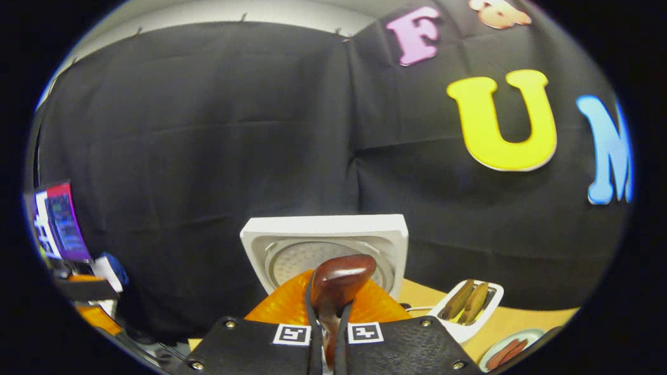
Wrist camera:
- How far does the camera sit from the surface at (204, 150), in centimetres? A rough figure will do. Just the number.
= 66
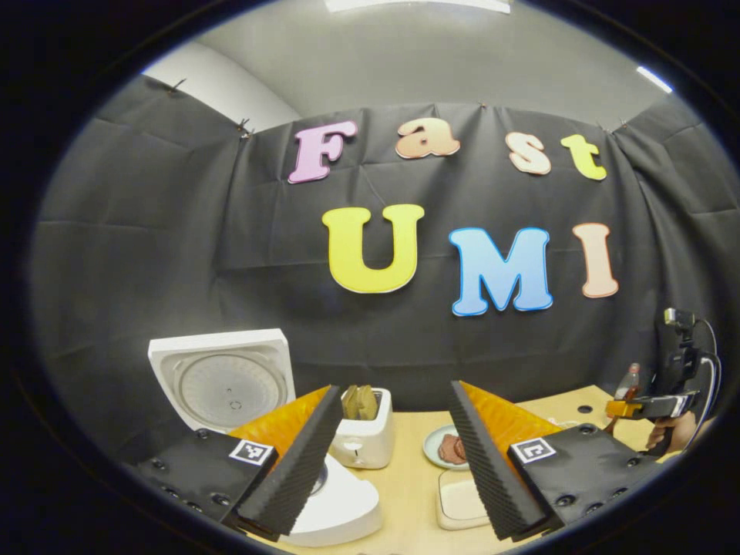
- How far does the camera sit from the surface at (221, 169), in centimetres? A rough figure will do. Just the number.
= 93
